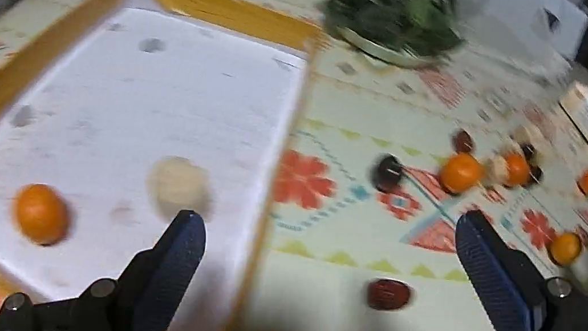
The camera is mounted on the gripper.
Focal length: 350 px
For the shortest reach from an image edge to the beige chunk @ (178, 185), should the arm enter from the left or right edge? Return JSON.
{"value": "left"}

To give the beige chunk more sideways clearance from the orange @ (463, 169), which way should the beige chunk be slid in the image, right or left? Return JSON.
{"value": "left"}

With a depth crop keeping only points farther than some threshold, which of the beige chunk or the orange @ (463, 169) could be kept while the other is removed? Return JSON.
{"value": "the orange"}

If a cord tied at the lens exactly reached the orange @ (463, 169), would it be too short for the beige chunk? Return JSON.
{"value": "no"}

